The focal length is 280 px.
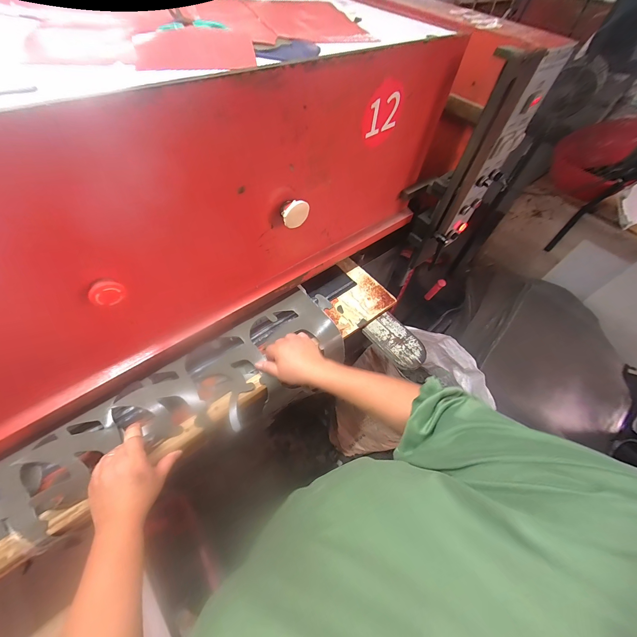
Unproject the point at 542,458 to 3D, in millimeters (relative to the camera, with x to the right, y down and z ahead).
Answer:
(182, 114, 226)

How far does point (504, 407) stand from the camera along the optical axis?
1182mm

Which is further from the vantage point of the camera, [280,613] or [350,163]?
[350,163]

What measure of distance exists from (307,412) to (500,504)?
1294mm

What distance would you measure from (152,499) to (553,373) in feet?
5.25

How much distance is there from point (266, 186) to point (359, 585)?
460 mm

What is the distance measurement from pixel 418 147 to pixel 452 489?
0.67 m

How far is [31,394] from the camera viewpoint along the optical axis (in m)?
0.44

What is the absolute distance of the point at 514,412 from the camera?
1179mm

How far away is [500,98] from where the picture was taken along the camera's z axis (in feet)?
1.81

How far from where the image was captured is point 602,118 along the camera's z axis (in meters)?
1.85

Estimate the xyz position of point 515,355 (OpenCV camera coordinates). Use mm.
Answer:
(882, 168, 1239)

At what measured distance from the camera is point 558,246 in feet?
6.26

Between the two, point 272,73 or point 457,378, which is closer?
point 272,73

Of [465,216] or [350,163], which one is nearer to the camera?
[350,163]

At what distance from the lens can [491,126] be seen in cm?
59.7

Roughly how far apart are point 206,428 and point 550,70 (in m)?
1.04

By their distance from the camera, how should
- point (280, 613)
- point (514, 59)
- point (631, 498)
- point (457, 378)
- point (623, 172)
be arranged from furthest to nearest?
point (623, 172)
point (457, 378)
point (514, 59)
point (280, 613)
point (631, 498)

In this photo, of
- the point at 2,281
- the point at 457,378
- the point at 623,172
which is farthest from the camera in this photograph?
the point at 623,172

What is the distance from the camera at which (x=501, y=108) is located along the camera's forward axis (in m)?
0.57

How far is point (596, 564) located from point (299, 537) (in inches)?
8.24

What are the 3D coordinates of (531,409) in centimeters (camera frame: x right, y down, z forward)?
(89.2, 38.2, 115.9)

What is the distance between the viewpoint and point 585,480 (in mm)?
189
